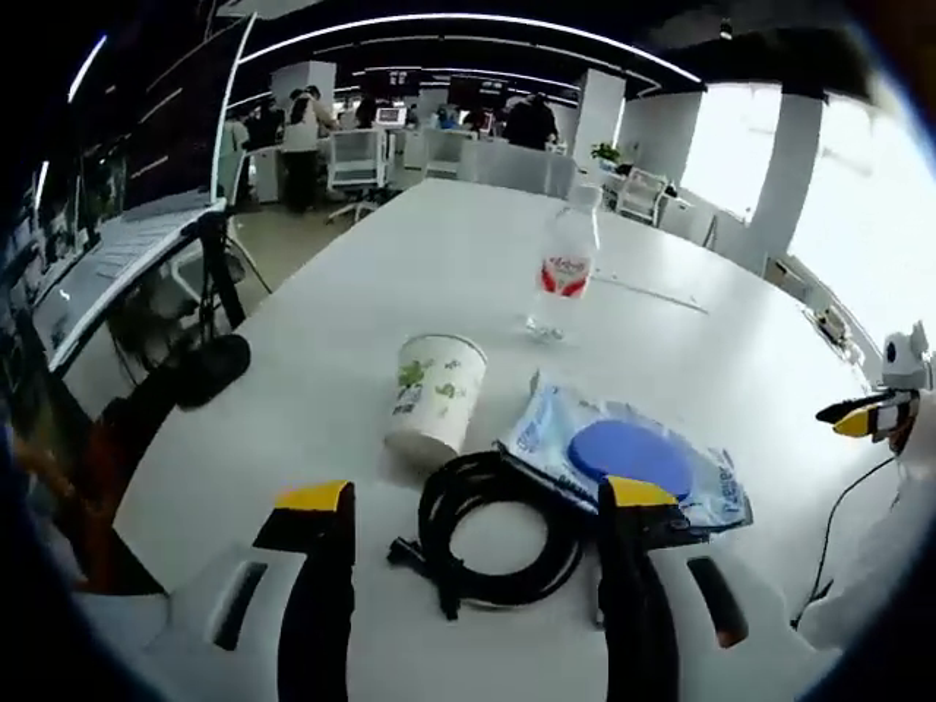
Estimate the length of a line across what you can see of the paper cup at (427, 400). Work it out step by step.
Real span ≈ 5.3 cm
Endpoints: (397, 396), (473, 408)
Span in the image = √((473 − 397)² + (408 − 396)²) = 77 px
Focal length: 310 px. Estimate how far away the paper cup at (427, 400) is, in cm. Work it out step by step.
Distance = focal length × real span / span in the image = 310 × 5.3 / 77 = 21.3 cm
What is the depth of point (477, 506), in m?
0.20
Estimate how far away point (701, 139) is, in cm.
259.6
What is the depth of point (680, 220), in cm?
262.7
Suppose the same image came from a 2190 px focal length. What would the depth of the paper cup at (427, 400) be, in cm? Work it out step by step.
Distance = focal length × real span / span in the image = 2190 × 5.3 / 77 = 150.7 cm
